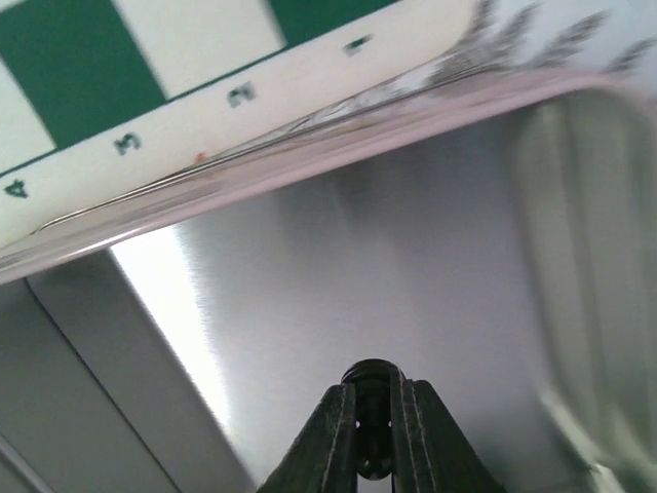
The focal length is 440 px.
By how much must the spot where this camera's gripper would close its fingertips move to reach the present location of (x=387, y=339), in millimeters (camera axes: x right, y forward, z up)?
(11, 68, 0)

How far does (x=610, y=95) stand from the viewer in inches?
5.04

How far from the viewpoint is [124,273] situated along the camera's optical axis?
0.15 metres

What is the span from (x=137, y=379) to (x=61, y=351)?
27mm

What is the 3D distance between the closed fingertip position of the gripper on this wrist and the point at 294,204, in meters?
0.07

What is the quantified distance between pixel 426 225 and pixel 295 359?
7.0 centimetres

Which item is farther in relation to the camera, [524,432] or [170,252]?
[524,432]

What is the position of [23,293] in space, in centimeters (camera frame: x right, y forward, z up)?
(-10.1, 15.6, -1.6)

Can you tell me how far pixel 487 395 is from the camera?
0.17 metres

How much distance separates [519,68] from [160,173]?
114 mm

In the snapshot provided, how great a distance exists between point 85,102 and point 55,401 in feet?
0.32

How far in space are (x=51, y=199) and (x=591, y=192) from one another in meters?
0.17

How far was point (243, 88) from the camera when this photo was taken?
0.432 feet

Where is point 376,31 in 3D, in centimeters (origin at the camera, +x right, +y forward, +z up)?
(1.4, 12.4, 6.1)

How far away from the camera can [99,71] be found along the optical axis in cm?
13.2

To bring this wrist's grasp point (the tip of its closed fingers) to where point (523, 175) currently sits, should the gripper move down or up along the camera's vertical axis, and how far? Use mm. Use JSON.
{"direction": "up", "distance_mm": 58}

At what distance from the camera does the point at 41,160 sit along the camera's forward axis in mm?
142

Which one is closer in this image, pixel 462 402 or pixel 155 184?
pixel 155 184

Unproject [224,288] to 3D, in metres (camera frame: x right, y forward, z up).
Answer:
(-0.035, 0.156, -0.014)

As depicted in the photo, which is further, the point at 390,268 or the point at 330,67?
the point at 390,268

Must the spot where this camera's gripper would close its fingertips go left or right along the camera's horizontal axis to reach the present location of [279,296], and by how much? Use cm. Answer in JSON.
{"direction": "left", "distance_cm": 2.8}

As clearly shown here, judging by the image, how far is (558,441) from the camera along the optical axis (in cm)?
17.9

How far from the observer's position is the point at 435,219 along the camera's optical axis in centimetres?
14.4

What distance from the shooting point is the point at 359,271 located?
15.2cm
